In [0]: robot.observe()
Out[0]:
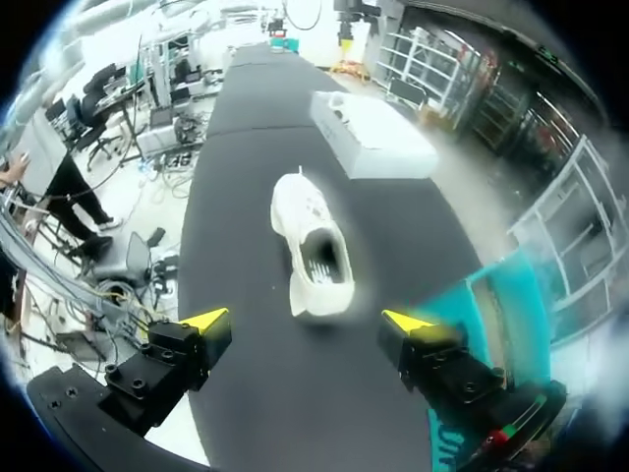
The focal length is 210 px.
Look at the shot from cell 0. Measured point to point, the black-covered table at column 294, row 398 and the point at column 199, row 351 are 0.261 m apart.
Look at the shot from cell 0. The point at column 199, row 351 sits 0.070 m from the camera.
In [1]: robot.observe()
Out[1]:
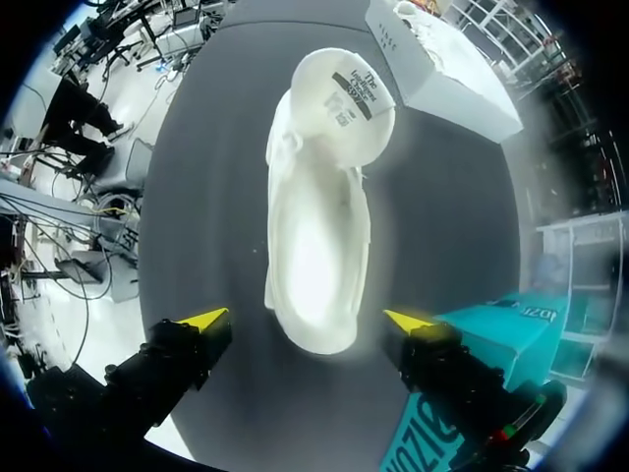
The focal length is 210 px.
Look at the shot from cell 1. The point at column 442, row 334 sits 0.067 m from the camera.
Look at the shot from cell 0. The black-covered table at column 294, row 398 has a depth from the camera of 0.245 m.
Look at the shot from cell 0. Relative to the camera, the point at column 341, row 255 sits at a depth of 0.284 m.
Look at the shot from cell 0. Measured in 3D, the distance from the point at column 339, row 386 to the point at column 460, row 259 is 0.412 m.
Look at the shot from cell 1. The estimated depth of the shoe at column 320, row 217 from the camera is 0.156 m.
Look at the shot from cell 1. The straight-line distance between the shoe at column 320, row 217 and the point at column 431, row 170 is 0.223 m.
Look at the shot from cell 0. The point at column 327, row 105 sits 0.525 m from the camera.
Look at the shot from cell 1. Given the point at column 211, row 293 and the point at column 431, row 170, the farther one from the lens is the point at column 431, row 170.
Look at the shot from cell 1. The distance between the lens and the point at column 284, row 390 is 0.216 m.
